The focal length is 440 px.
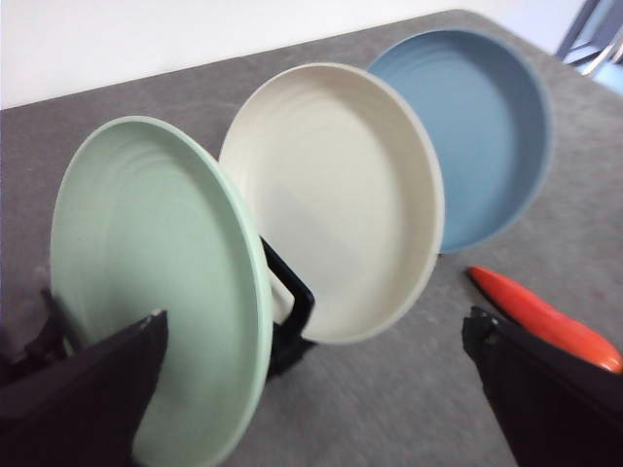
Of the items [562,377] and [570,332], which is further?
[570,332]

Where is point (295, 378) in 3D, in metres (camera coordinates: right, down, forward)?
(-0.018, 0.114, 0.348)

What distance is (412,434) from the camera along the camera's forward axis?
331 mm

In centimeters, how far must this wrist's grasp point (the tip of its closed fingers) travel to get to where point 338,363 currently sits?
24.2

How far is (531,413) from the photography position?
10.2cm

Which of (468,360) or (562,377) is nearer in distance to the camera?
(562,377)

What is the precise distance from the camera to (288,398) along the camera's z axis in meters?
0.337

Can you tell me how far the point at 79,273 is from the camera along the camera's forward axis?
29.6cm

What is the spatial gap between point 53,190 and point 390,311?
0.350 metres

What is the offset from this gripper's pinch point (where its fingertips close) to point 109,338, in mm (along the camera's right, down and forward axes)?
(-53, -1, -21)

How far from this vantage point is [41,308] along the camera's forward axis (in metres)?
0.354

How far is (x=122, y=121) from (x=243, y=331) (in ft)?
0.448

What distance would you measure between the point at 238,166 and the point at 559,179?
0.430 m

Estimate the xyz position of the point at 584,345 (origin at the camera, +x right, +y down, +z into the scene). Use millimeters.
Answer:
(220, 93, 368)

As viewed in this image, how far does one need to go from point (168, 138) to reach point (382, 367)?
244 mm

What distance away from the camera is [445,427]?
13.31 inches

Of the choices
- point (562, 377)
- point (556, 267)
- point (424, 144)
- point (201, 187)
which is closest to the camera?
point (562, 377)

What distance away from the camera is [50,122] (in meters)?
0.495

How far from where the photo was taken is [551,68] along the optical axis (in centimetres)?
78.9

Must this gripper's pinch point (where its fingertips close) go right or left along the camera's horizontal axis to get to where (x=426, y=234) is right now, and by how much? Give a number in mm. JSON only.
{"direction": "right", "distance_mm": 68}

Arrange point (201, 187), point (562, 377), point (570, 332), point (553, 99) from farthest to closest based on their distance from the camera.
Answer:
point (553, 99), point (570, 332), point (201, 187), point (562, 377)

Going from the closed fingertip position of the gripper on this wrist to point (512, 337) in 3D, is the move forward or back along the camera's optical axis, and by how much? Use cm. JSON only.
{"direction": "back", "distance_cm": 2.3}

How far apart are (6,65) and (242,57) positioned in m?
0.301

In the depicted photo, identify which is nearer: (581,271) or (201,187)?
(201,187)

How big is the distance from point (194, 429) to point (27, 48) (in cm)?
44.3

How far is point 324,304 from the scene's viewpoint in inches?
13.36

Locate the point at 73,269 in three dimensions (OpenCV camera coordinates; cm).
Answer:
(-16.3, 2.3, 29.6)
